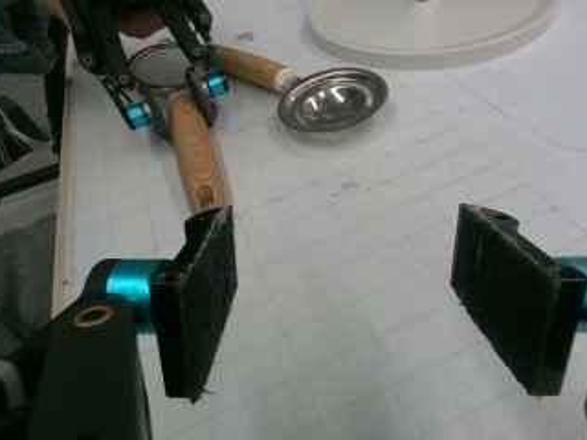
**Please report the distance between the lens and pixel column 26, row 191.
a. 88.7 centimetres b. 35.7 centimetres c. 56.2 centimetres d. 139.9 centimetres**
d.

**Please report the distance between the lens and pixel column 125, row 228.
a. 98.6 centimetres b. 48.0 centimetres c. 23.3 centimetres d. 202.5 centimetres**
c.

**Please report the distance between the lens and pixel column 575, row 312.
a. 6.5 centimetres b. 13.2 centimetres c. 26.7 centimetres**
a.

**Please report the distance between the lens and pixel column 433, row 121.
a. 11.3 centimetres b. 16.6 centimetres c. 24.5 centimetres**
c.

